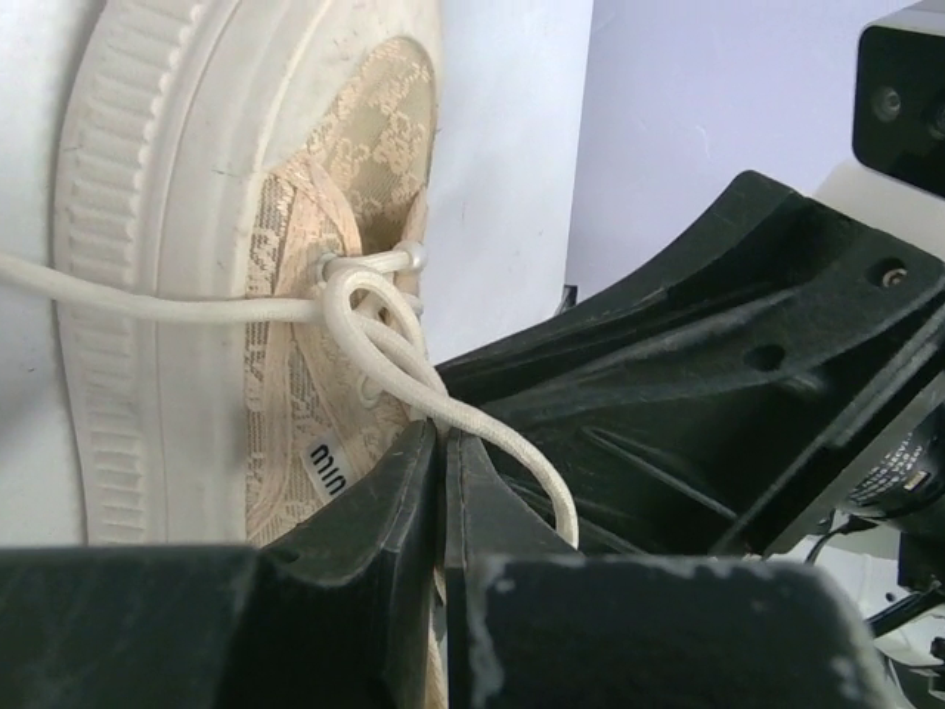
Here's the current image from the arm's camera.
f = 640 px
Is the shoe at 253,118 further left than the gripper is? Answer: yes
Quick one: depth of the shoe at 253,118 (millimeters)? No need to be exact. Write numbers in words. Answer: one hundred twenty-eight millimetres
